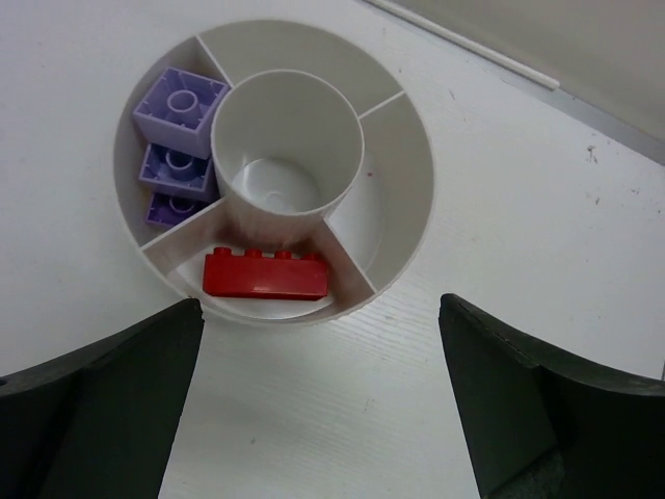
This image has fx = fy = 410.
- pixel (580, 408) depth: 6.4cm
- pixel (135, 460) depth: 9.9cm
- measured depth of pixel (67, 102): 26.5cm
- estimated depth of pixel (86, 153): 26.2cm
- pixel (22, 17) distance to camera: 26.8cm
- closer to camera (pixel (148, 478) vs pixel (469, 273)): pixel (148, 478)
